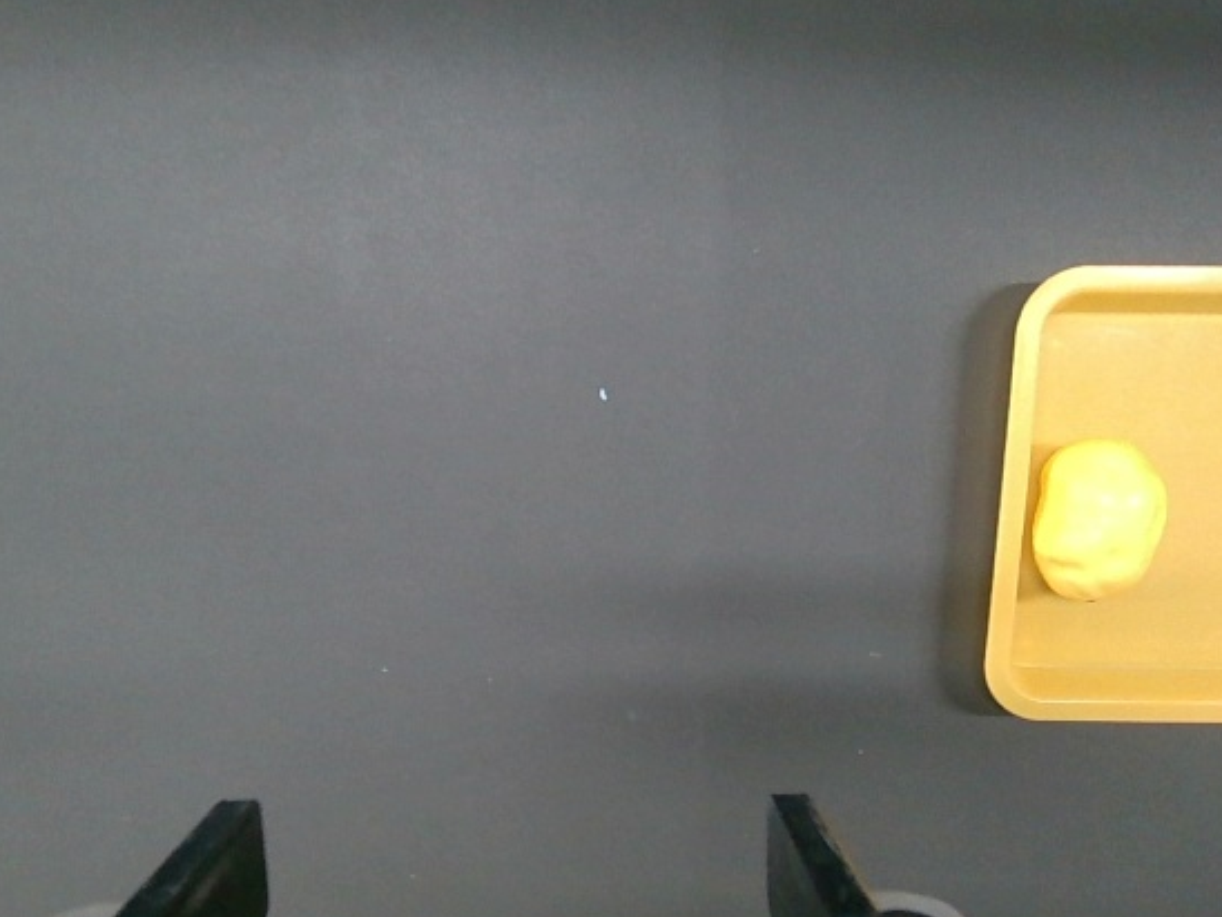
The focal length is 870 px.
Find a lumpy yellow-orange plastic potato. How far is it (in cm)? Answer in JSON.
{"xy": [1098, 523], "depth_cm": 46.9}
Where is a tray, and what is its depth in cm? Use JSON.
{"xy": [1158, 360], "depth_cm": 50.2}
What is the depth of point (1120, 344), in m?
0.501
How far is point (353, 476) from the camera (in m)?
0.530
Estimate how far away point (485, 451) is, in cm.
52.5
